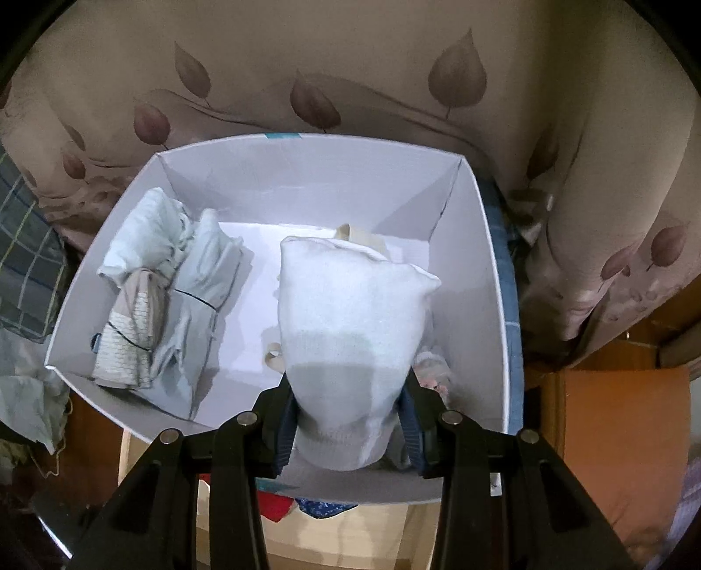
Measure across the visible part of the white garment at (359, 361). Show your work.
True size ≈ 4.7 cm
Opposite edges: (280, 337), (405, 376)
Apparent size = sqrt((405 - 280)^2 + (376 - 337)^2) = 131 px
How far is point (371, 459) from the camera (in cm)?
10.4
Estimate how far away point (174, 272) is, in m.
0.199
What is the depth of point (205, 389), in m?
0.209
